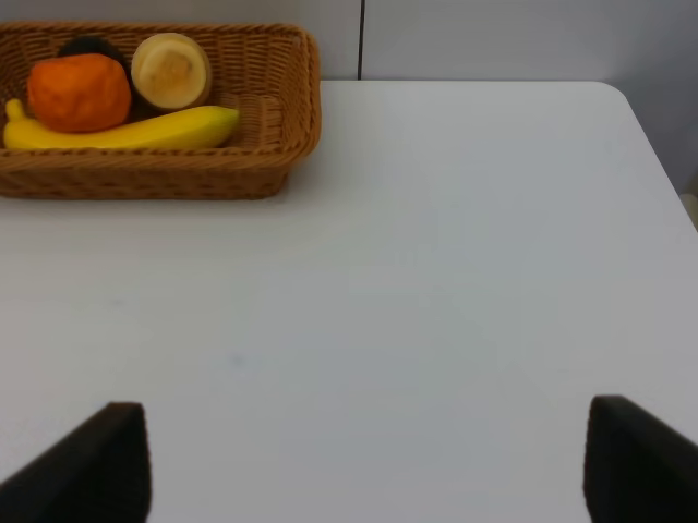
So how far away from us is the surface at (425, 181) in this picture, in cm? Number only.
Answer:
56.5
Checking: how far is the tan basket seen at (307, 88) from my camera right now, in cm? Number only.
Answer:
54.9
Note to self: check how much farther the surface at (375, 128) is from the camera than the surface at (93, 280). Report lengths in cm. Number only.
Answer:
12.8
